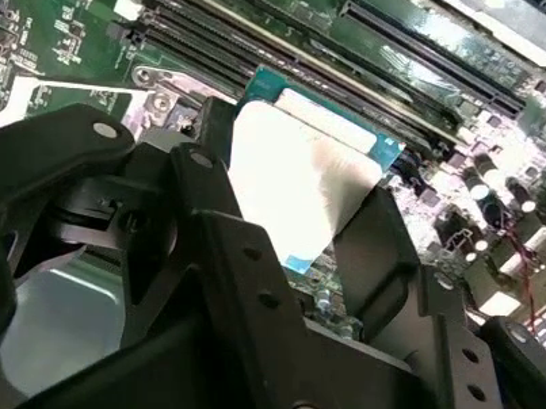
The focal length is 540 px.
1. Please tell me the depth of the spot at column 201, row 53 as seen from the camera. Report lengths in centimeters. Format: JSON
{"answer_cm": 22.5}
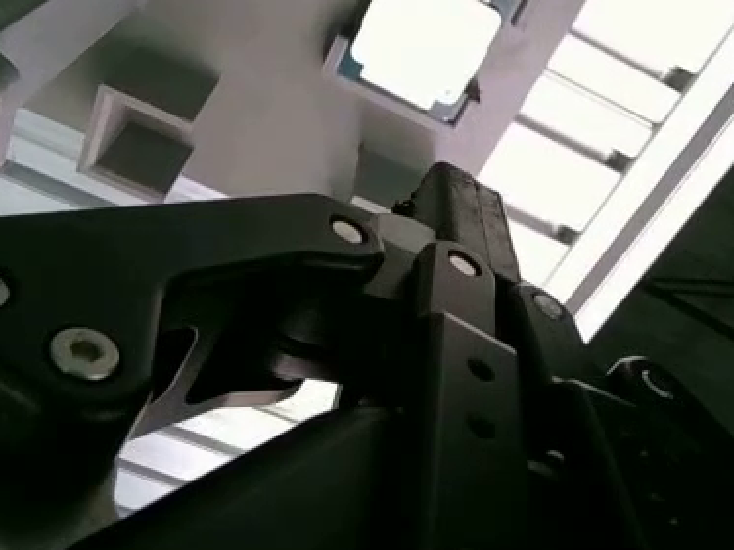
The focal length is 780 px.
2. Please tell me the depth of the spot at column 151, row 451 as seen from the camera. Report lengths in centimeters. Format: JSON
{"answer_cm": 43.2}
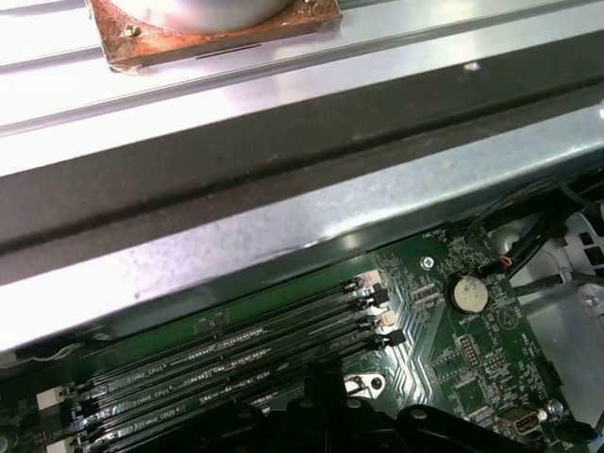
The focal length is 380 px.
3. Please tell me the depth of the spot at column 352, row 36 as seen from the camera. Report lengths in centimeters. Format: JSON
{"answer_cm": 26.3}
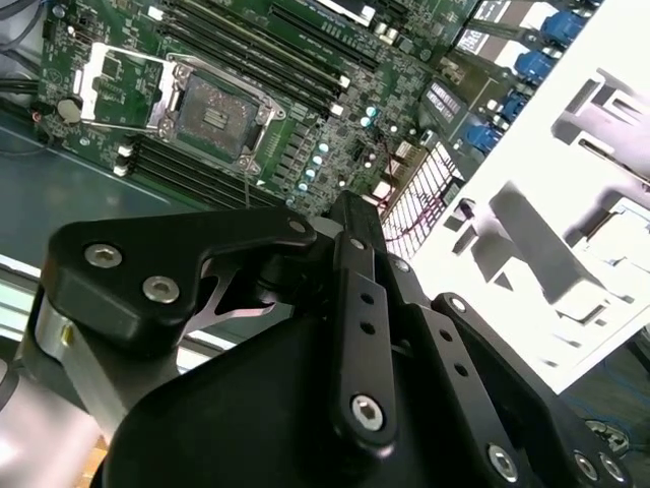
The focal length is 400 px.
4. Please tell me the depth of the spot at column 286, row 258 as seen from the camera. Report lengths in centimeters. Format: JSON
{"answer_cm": 10.9}
